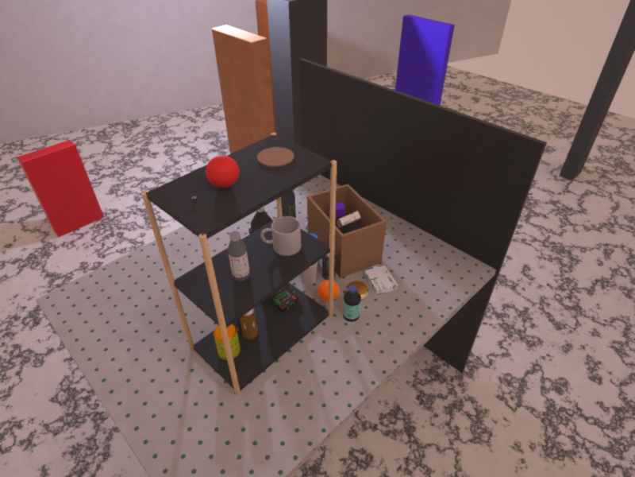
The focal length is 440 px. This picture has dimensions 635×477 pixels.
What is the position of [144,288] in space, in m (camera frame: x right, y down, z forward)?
(-0.690, 0.200, 1.751)

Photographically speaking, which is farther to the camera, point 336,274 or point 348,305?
point 336,274

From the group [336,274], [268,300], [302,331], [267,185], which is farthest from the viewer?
[336,274]

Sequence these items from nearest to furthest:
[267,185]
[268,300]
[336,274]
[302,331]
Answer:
1. [267,185]
2. [302,331]
3. [268,300]
4. [336,274]

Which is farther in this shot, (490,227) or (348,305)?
(490,227)

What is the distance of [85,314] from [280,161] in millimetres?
1012

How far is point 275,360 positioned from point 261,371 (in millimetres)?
60

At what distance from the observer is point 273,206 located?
2176mm

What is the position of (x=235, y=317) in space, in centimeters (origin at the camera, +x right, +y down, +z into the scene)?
(-22.6, 21.7, 121.1)

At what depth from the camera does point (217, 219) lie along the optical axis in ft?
3.372

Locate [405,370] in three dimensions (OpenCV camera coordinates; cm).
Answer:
(46.1, 69.0, 231.2)

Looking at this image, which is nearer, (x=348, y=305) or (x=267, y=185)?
(x=267, y=185)

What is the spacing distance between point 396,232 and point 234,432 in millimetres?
1112

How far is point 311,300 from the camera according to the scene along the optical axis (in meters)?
1.678

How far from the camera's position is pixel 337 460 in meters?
1.960

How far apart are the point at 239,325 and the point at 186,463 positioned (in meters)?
0.481

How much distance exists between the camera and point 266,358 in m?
1.480

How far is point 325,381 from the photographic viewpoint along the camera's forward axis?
4.699 ft

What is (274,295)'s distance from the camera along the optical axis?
1664mm

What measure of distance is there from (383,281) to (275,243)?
1.793ft

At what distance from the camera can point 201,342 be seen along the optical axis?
1.534 metres

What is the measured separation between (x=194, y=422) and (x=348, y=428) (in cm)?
96.8

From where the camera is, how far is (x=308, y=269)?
169.5cm
